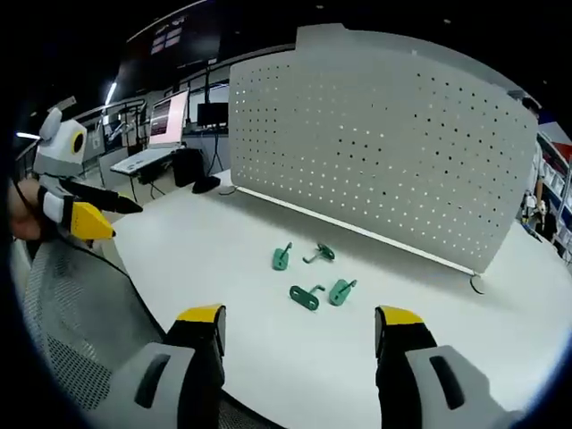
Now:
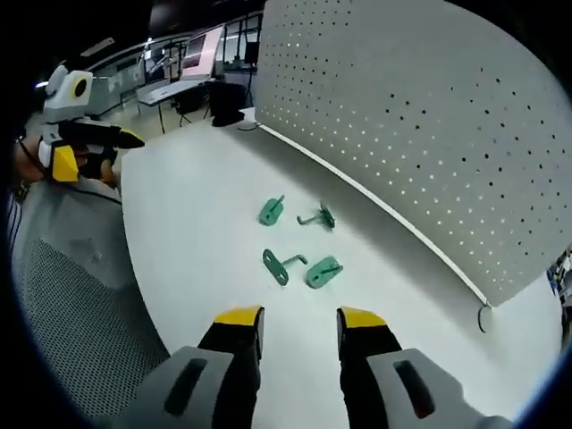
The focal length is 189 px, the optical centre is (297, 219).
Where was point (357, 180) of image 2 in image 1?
[337, 218]
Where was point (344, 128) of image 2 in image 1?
[317, 178]
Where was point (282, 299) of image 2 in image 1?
[315, 320]
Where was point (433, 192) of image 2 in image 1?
[400, 208]
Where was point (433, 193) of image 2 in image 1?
[401, 209]
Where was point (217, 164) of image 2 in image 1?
[214, 227]
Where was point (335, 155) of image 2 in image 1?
[315, 202]
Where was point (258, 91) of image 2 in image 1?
[232, 155]
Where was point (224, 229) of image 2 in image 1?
[246, 281]
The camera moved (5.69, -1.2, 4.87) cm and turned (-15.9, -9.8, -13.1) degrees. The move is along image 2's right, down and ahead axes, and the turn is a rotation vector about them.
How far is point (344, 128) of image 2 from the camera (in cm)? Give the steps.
Match in image 1: (317, 178)
Lens distortion: too large to triangulate
Depth ≈ 28.9 cm
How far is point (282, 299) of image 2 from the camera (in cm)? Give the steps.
Match in image 1: (315, 320)
Lens distortion: too large to triangulate
Depth ≈ 18.8 cm
